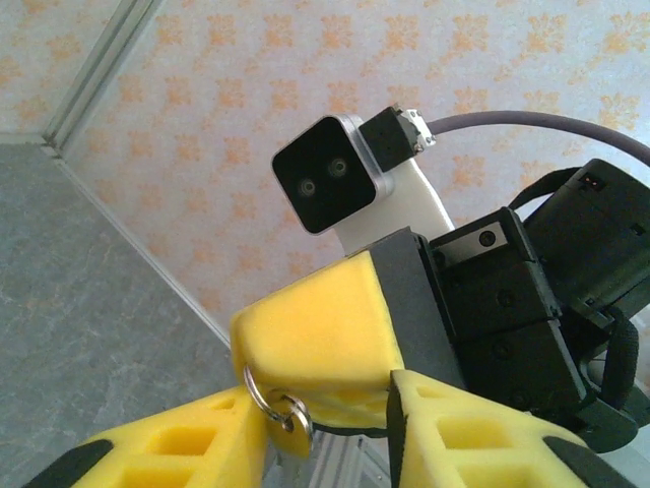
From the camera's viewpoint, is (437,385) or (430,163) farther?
(430,163)

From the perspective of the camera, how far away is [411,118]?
17.5 cm

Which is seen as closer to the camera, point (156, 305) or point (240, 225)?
point (156, 305)

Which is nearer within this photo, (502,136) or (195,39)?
(502,136)

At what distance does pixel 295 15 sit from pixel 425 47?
0.660 feet

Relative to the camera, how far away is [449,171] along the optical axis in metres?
0.604

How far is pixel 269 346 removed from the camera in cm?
9.0

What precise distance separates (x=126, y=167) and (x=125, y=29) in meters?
0.230

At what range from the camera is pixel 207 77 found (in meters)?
0.657

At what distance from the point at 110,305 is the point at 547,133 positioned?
0.662m

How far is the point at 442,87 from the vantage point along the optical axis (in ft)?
1.893

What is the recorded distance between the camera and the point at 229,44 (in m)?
0.635

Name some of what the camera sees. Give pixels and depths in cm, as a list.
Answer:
- key (289,415): 9.2 cm

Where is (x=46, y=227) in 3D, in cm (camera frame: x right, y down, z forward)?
(-39.4, -2.6, 56.9)

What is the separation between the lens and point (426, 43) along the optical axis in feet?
1.862

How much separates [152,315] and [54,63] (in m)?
0.430

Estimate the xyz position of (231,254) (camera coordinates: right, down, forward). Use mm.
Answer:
(-163, 18, 731)

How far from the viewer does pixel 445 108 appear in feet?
1.913
